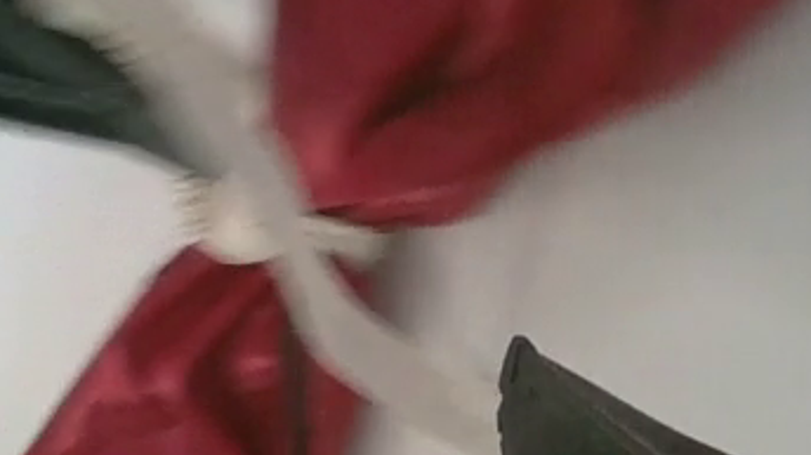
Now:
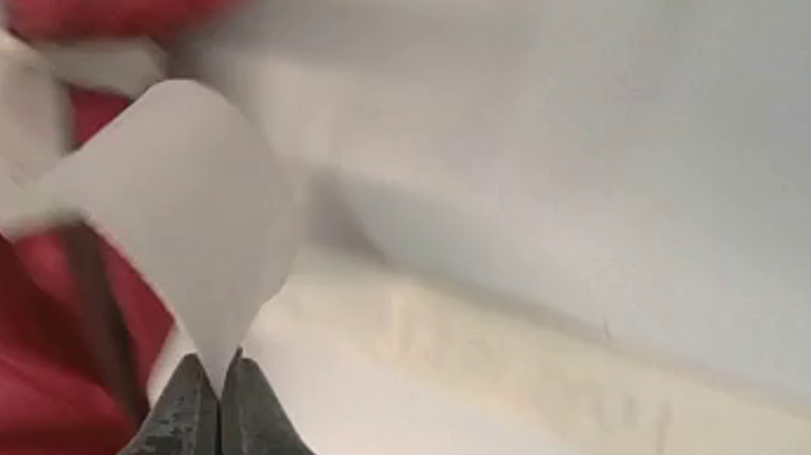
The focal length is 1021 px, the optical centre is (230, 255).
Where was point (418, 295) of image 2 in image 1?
hidden
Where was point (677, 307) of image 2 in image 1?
out of view
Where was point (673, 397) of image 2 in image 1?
out of view
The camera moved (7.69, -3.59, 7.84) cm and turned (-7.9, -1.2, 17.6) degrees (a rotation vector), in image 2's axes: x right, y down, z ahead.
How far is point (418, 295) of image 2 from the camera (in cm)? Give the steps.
Match in image 1: hidden, so can't triangulate
Estimated depth ~ 24.9 cm
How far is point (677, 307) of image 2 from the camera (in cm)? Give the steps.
Match in image 1: out of view, so can't triangulate
Estimated depth ~ 21.1 cm
